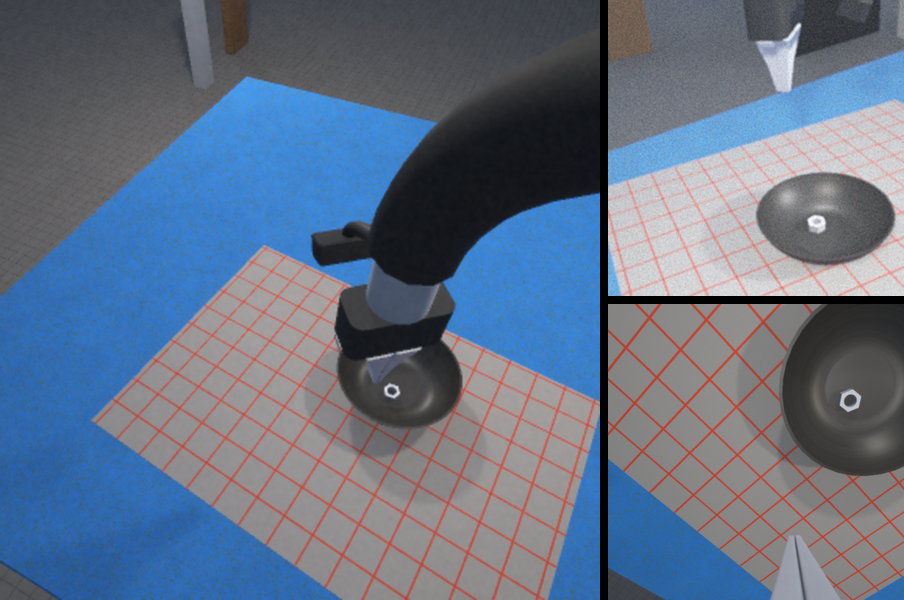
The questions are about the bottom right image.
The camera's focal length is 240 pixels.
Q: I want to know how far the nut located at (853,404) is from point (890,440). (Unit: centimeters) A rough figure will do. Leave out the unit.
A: 5
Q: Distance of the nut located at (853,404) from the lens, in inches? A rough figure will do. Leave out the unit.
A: 9
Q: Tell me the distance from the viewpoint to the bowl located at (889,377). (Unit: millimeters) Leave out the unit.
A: 226
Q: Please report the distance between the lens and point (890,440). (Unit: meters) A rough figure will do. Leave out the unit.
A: 0.23
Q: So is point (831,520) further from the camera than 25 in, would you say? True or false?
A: False
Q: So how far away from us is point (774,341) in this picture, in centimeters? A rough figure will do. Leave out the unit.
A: 23
